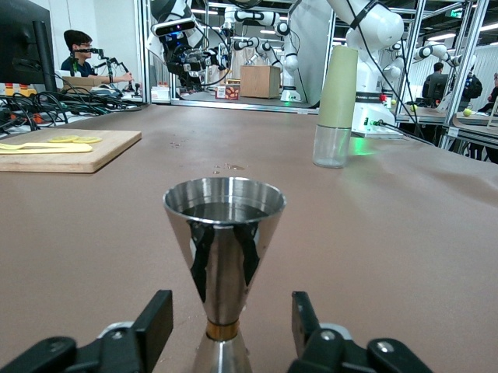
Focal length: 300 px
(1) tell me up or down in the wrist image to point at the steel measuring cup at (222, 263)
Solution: Head up to aim at the steel measuring cup at (222, 263).
